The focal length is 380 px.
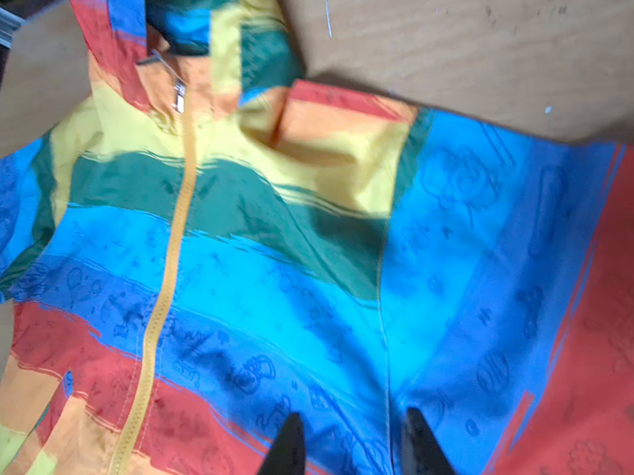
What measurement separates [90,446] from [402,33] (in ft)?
1.179

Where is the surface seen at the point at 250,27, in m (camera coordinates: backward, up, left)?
(-0.262, 0.138, 0.046)

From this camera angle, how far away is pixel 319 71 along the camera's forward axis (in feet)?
0.875

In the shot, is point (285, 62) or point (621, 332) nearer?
point (621, 332)

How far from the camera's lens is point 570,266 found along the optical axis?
160mm

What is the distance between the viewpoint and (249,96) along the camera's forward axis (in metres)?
0.258

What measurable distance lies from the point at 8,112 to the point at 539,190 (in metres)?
0.699

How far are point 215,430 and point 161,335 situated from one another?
0.265 ft

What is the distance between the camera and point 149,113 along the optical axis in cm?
31.4

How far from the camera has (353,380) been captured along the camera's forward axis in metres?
0.206

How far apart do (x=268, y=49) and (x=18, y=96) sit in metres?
0.496

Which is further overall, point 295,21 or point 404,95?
point 295,21

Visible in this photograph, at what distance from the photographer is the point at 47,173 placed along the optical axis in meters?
0.425

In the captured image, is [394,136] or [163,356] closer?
[394,136]

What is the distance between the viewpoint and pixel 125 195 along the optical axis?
1.125ft

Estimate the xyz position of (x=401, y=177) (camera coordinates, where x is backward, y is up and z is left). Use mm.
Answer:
(-212, 32, -48)

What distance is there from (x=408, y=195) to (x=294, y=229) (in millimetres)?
72

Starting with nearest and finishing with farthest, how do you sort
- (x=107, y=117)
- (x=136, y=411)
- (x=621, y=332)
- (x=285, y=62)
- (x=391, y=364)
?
(x=621, y=332) → (x=391, y=364) → (x=285, y=62) → (x=136, y=411) → (x=107, y=117)

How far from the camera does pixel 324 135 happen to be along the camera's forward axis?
24.1 cm

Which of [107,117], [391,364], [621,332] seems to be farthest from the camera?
[107,117]

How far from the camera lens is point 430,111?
21.2 centimetres

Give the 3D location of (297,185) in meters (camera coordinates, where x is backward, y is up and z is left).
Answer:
(-0.236, 0.031, 0.011)

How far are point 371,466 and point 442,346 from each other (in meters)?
0.067
